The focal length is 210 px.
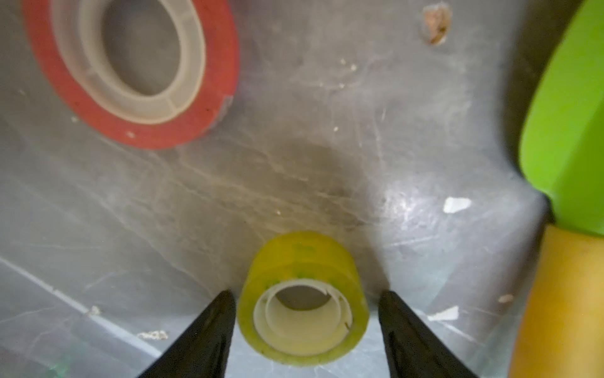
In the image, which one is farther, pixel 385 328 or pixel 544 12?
pixel 385 328

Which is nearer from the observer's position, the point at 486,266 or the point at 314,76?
the point at 314,76

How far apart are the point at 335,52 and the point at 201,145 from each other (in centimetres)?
5.3

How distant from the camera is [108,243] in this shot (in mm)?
88

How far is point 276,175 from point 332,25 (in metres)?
0.047

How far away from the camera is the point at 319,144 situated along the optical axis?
2.92 inches

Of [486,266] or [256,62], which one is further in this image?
[486,266]

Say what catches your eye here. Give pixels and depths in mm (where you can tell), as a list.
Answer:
- grey marble tabletop (327,163): 76 mm
- green plastic trowel blade (568,130)
- red tape roll (222,65): 59 mm

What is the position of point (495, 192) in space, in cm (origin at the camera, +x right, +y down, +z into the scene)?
(7.3, 0.3, 8.0)

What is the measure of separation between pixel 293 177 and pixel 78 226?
89 mm

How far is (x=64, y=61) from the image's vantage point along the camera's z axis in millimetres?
58

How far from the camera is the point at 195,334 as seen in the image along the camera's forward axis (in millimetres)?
70

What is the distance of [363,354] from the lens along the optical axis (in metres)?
0.112

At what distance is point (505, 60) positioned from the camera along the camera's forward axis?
0.214 feet

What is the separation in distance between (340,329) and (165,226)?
0.266ft

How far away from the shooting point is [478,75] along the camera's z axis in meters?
0.067

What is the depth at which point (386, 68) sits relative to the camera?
0.219 feet

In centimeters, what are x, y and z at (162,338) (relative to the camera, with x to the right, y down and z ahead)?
(-7.1, 7.3, 10.7)
